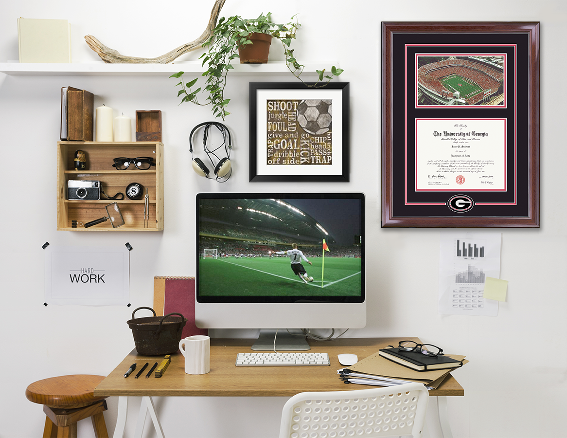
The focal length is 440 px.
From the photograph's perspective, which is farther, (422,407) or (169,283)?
(169,283)

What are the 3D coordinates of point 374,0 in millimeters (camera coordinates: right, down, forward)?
(387, -932, 1874)

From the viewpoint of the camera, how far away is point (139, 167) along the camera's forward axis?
5.99ft

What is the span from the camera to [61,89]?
1.88 m

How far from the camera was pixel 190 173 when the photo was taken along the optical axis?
6.19 ft

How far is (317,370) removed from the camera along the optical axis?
57.9 inches

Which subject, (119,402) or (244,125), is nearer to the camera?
(119,402)

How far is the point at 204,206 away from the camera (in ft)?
5.45

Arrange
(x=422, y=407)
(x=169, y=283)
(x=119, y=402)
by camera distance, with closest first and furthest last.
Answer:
(x=422, y=407) < (x=119, y=402) < (x=169, y=283)

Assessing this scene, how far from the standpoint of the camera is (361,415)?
1.12 m

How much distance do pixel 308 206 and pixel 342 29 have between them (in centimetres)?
81

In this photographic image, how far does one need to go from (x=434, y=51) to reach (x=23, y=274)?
2.00m

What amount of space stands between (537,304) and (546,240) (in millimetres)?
278

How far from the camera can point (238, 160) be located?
188 centimetres

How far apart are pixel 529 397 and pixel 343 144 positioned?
1344 mm

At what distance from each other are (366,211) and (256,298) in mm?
612

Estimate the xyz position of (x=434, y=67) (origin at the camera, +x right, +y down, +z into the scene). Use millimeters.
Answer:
(645, -645, 1868)

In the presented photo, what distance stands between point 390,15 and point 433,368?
1431 mm

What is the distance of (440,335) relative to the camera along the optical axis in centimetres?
189

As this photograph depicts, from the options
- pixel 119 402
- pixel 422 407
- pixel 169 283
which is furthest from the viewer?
pixel 169 283

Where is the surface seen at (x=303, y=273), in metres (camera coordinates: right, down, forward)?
(0.08, 0.20, 1.66)

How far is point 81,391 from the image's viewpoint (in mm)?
1652

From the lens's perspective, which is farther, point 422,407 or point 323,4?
point 323,4
